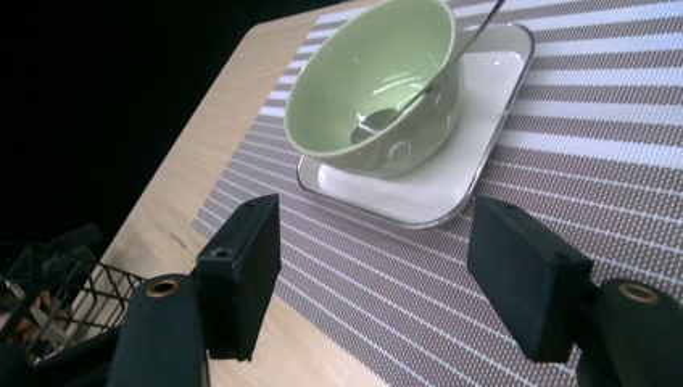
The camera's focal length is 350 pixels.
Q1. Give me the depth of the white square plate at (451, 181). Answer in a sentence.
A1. Looking through the camera, the white square plate at (451, 181) is about 0.219 m away.

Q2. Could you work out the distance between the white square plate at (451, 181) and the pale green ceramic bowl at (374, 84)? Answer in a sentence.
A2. The white square plate at (451, 181) and the pale green ceramic bowl at (374, 84) sit about 0.102 m from each other.

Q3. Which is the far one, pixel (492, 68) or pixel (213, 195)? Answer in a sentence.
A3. Of pixel (492, 68) and pixel (213, 195), the camera is farther from pixel (213, 195).

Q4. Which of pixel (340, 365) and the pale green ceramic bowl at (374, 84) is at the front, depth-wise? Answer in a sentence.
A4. Weighing pixel (340, 365) against the pale green ceramic bowl at (374, 84) for camera distance, the nearer is pixel (340, 365).

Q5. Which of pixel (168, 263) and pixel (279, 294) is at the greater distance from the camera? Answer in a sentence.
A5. From the camera's viewpoint, the farther of pixel (168, 263) and pixel (279, 294) is pixel (168, 263).

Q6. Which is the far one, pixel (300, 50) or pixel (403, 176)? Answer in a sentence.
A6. Of pixel (300, 50) and pixel (403, 176), the more remote from the camera is pixel (300, 50).

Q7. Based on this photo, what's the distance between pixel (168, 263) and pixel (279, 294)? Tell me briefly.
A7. The straight-line distance between pixel (168, 263) and pixel (279, 294) is 0.190 m.

